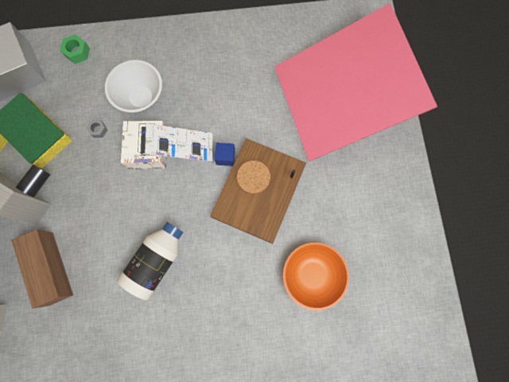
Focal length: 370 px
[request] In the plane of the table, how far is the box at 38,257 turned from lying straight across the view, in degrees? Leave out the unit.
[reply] 66
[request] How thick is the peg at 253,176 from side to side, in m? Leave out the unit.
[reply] 0.052
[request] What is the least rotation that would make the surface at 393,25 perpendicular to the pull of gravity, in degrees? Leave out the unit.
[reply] 26
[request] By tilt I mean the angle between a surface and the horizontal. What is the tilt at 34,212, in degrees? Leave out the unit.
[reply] 90
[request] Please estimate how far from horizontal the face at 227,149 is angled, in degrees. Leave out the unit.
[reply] 0
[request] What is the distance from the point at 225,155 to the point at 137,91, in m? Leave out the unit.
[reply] 0.194
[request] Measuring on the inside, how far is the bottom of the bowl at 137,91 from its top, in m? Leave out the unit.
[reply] 0.037
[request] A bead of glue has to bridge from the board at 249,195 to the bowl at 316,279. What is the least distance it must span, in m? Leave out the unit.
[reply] 0.033
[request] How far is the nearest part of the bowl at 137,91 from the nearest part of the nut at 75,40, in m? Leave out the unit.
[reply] 0.083
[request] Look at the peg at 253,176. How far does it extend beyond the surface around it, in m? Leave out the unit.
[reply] 0.009
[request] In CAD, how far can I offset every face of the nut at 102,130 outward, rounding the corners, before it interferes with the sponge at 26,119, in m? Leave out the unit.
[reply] 0.032
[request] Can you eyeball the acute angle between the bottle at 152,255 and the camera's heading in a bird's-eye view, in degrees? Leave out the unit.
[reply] 32
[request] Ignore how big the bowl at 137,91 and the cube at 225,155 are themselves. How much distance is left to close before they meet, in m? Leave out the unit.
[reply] 0.114
